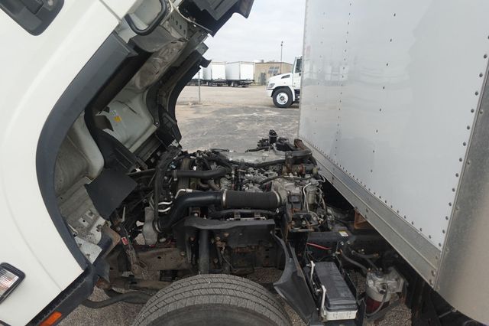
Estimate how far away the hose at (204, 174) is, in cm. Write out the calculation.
Edge pixels: (172, 176), (229, 171)
Actual size ~ 37.7 cm
Size in the image = sqrt((229 - 172)**2 + (176 - 171)**2) = 57 px
Focal length ~ 270 px
Distance = focal length * actual size / size in the image = 270 * 37.7 / 57 = 178.6 cm
